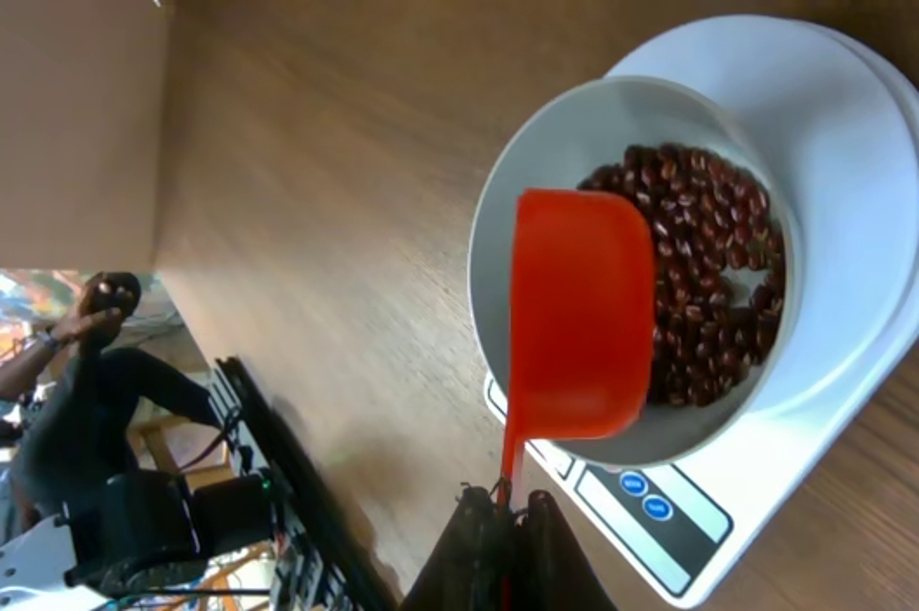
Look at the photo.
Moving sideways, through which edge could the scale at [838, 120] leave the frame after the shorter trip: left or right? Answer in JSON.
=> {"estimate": "right"}
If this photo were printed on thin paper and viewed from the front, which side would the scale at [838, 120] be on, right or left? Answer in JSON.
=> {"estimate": "right"}
